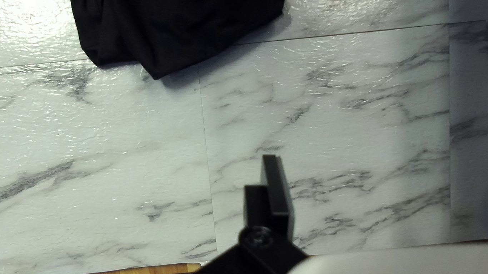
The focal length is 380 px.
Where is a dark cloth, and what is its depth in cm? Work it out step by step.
Position in the image: (162, 17)
Edge pixels: (76, 24), (265, 24)
Span in the image = 265 - 76 = 189 px
Actual span ≈ 22.3 cm
Distance from the camera = focal length × actual span / span in the image = 380 × 22.3 / 189 = 44.8 cm
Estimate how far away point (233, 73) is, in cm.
45.9
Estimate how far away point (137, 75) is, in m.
0.459
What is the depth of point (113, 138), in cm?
47.0
